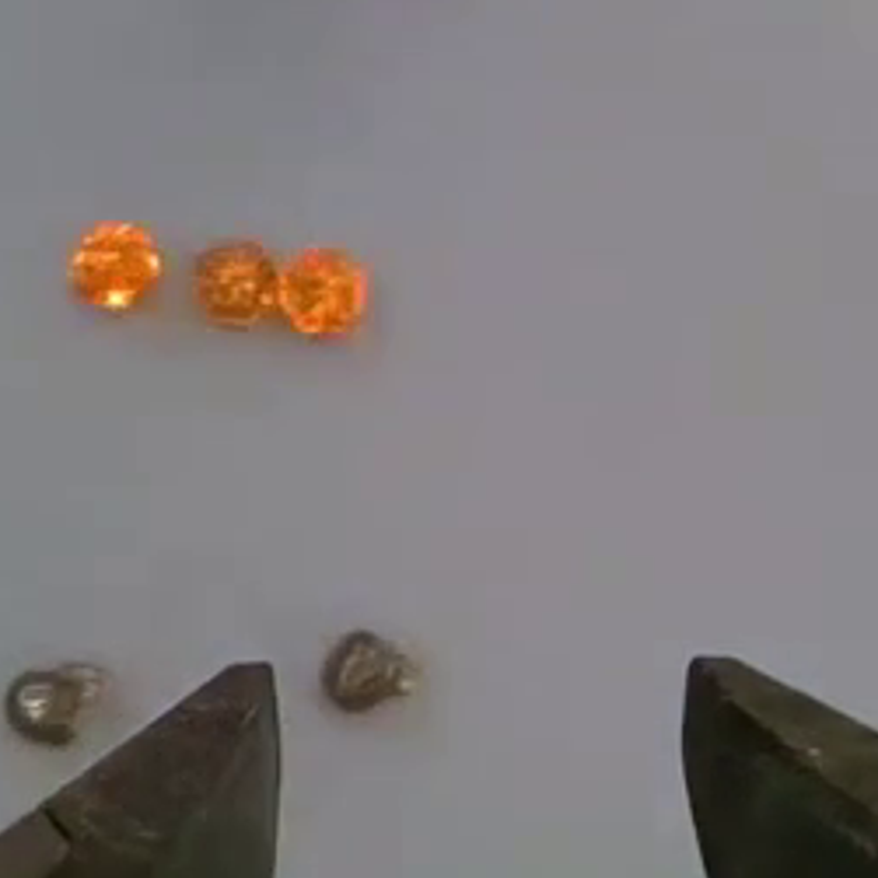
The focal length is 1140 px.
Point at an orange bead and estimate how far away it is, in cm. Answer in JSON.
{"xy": [113, 260], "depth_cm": 30.3}
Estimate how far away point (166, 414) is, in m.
0.305
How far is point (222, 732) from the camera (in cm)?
8.8
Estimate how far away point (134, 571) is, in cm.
29.6
